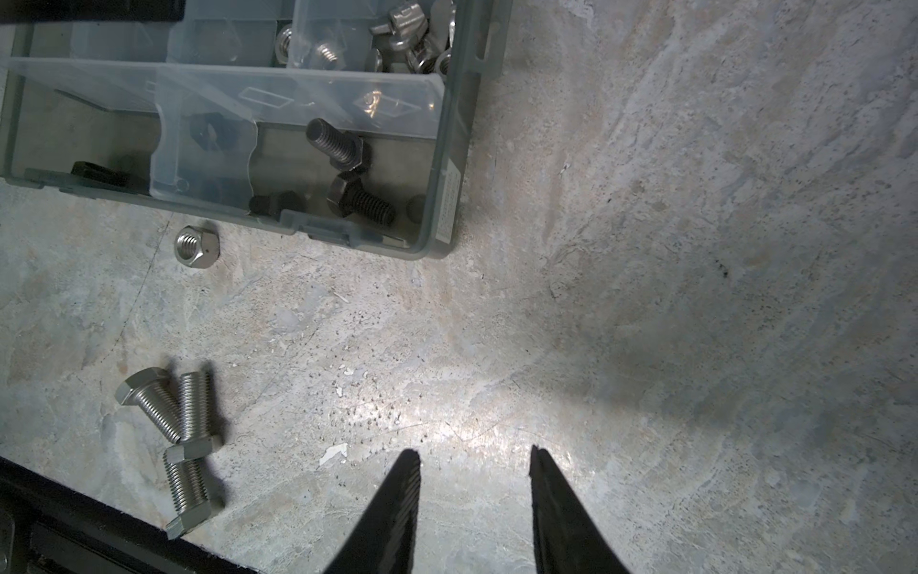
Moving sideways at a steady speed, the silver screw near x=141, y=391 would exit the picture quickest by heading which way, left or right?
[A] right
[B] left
B
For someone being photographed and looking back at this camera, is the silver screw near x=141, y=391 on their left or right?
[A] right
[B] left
A
